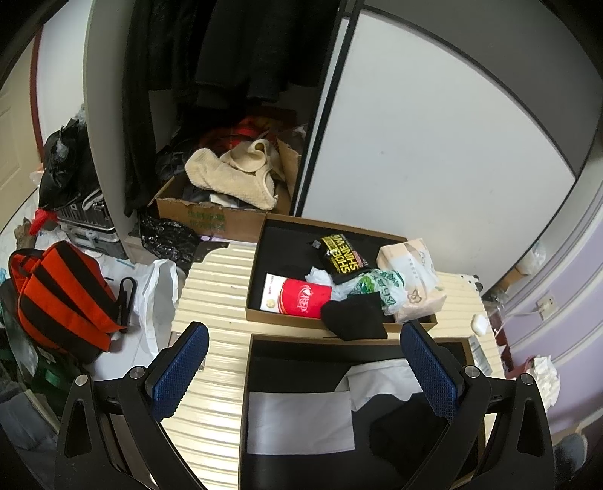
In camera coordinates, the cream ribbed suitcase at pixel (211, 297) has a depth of 0.34 m.
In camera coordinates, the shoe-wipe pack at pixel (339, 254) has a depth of 0.39 m.
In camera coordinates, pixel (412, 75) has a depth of 0.25 m.
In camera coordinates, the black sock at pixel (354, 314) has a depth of 0.27 m.
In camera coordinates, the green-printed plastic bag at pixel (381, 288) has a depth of 0.33 m.
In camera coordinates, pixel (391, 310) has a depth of 0.31 m.
